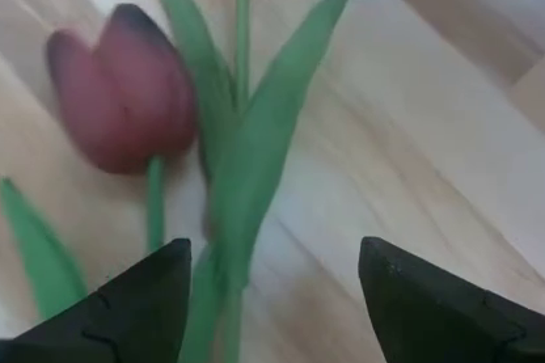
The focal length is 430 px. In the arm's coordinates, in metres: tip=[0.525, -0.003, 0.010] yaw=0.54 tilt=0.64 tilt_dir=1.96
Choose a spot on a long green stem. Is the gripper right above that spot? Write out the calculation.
Long green stem: at (157, 163)
Where the gripper would land: (262, 259)
Gap right in the picture ≈ -0.033 m
Gap up in the picture ≈ 0.027 m
Picture right, in the arm's axes = (cos(yaw), sin(yaw)) = (cos(0.54), sin(0.54)) = (0.858, 0.514)
Picture up, in the arm's axes = (-sin(yaw), cos(yaw)) = (-0.514, 0.858)
Move = gap right · picture right + gap up · picture up = -0.033 · (0.858, 0.514) + 0.027 · (-0.514, 0.858) = (-0.042, 0.006) m
Target = tip + move = (0.525, -0.003) + (-0.042, 0.006) = (0.483, 0.003) m
Distance to move = √((-0.042)² + 0.006²) = 0.042 m
Lined up (within 0.02 m)? 0.042 ≥ 0.02, so no
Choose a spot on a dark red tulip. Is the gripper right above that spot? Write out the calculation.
Dark red tulip: at (122, 81)
Where the gripper would land: (262, 259)
Gap right in the picture ≈ -0.042 m
Gap up in the picture ≈ 0.043 m
Picture right, in the arm's axes = (cos(yaw), sin(yaw)) = (cos(0.54), sin(0.54)) = (0.858, 0.514)
Picture up, in the arm's axes = (-sin(yaw), cos(yaw)) = (-0.514, 0.858)
Move = gap right · picture right + gap up · picture up = -0.042 · (0.858, 0.514) + 0.043 · (-0.514, 0.858) = (-0.058, 0.015) m
Target = tip + move = (0.525, -0.003) + (-0.058, 0.015) = (0.467, 0.012) m
Distance to move = √((-0.058)² + 0.015²) = 0.060 m
Lined up (within 0.02 m)? 0.060 ≥ 0.02, so no
